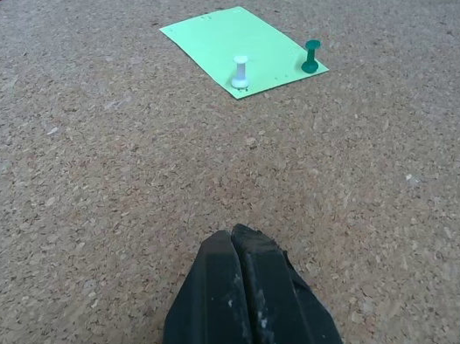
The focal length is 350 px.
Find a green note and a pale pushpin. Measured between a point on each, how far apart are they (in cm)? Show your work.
Green note: at (215, 37), depth: about 17.8 cm
Pale pushpin: at (310, 65), depth: about 15.8 cm
Gap across the image: about 4.9 cm
Depth gap = 17.8 - 15.8 = 2.0 cm
Straight-line distance = sqrt(gap across the image^2 + depth gap^2) = sqrt(4.9^2 + 2.0^2) = 5.3 cm
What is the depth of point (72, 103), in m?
0.145
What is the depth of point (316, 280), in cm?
9.9
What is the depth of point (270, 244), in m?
0.085
